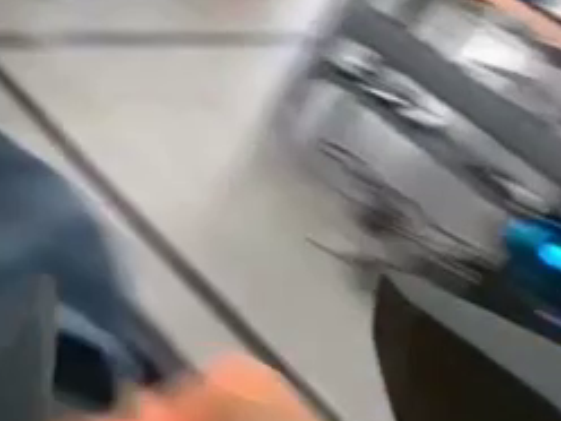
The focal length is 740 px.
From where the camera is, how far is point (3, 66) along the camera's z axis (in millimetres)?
2175

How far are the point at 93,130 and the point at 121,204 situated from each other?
0.33 m

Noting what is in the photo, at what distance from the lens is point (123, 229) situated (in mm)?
1885

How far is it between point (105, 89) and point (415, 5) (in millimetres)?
1239

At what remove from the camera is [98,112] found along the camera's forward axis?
2.26 m

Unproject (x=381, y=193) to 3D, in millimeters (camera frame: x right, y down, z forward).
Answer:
(348, -65, 2786)

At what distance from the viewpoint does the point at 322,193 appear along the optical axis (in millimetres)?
2618

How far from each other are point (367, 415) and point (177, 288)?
55.0cm

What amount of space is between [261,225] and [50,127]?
0.70m

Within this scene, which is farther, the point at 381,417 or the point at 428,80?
the point at 428,80

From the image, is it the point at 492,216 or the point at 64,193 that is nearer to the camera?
the point at 64,193

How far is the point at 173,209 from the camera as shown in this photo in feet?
6.82

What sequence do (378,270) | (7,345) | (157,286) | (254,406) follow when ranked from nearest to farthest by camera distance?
(7,345), (254,406), (157,286), (378,270)

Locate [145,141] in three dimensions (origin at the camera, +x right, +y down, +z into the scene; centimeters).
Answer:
(-42.8, -21.8, 227.5)

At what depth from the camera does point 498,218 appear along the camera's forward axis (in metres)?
2.69

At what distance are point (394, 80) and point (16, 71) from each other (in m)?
1.42

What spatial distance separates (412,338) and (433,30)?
2950mm

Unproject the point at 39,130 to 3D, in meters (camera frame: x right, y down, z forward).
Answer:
(-0.690, -0.230, 2.009)

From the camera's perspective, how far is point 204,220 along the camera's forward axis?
83.57 inches

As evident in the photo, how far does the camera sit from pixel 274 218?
232.6cm

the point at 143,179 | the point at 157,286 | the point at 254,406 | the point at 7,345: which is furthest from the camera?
the point at 143,179

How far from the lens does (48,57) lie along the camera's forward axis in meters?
2.35

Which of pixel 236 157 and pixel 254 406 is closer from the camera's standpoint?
pixel 254 406
